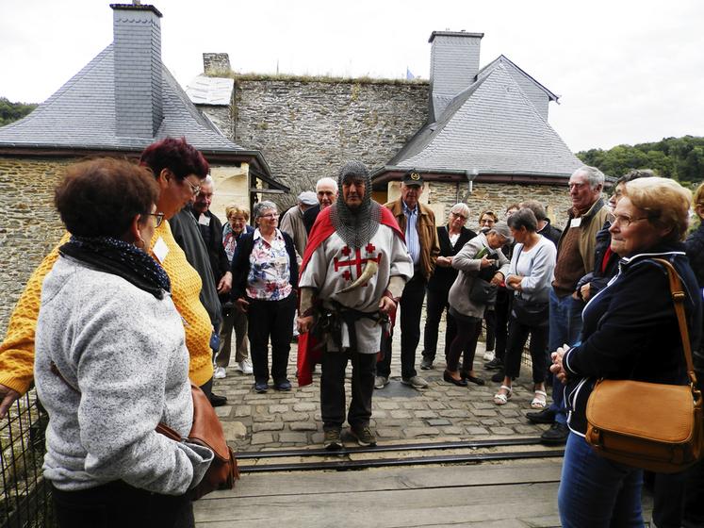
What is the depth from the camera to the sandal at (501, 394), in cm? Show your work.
Opposite edges: (502, 385), (502, 405)
Real size parallel to the image plane ≈ 16.7 cm
Size in pixels = 405 - 385 = 20 px
Focal length ≈ 510 px
Distance = focal length * real size / size in pixels = 510 * 16.7 / 20 = 425.9 cm
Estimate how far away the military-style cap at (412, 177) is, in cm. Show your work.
Opposite edges: (402, 180), (423, 180)
Real size parallel to the image plane ≈ 18.0 cm
Size in pixels = 423 - 402 = 21 px
Distance = focal length * real size / size in pixels = 510 * 18.0 / 21 = 437.1 cm
